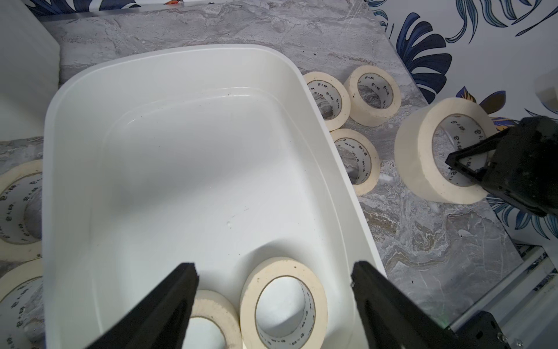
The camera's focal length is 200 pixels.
In which lateral direction, left or right, does the shallow off-white plastic storage box seen at (x=180, y=166) sit relative to the gripper? Tell me briefly. Answer: Pretty sure it's left.
Compute the distance along the gripper's forward axis from the finger tips to the shallow off-white plastic storage box seen at (x=180, y=166). Report lengths in cm. Tell me briefly. Answer: 21.4cm in the pointing direction.
